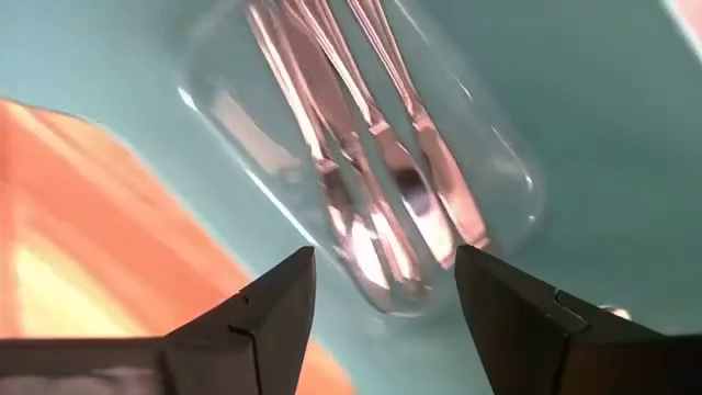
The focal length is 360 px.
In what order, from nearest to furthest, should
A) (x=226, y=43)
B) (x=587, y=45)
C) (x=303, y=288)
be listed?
(x=303, y=288) → (x=587, y=45) → (x=226, y=43)

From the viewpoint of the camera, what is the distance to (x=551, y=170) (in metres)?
0.231

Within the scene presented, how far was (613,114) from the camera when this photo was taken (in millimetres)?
169

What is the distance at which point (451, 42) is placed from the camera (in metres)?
0.222

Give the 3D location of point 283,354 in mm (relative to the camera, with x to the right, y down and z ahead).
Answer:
(-15, 32, 72)

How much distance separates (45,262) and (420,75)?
0.910ft

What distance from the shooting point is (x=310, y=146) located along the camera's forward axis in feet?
0.757

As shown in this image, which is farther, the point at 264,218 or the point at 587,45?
the point at 264,218

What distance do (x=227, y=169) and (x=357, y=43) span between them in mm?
116

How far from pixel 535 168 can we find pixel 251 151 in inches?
7.44

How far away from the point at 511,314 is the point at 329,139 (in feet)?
0.574

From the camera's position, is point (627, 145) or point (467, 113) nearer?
point (627, 145)

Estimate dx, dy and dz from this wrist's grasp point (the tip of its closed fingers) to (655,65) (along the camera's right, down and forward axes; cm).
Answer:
(10.6, -7.1, 2.8)

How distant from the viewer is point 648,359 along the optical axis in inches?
1.75

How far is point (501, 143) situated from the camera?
239mm

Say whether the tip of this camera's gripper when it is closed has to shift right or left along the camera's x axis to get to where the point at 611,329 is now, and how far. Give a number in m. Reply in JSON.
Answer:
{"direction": "right", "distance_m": 0.032}

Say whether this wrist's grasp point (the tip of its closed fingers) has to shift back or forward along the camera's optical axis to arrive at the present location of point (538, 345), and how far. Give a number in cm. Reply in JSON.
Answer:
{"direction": "back", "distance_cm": 4.3}

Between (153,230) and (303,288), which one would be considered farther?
(153,230)

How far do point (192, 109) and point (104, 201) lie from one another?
0.086m

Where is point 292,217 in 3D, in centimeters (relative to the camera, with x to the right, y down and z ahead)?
(-4.3, 1.3, 23.6)

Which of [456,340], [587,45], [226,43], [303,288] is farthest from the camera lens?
[456,340]

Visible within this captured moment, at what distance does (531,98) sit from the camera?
0.205 metres

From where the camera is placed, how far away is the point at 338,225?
239 mm

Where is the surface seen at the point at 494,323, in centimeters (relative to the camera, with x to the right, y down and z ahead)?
(3.2, 2.9, 8.2)

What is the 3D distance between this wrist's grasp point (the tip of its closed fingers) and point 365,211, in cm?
13.0

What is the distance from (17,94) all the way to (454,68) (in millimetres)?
271

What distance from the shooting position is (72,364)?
3.4cm
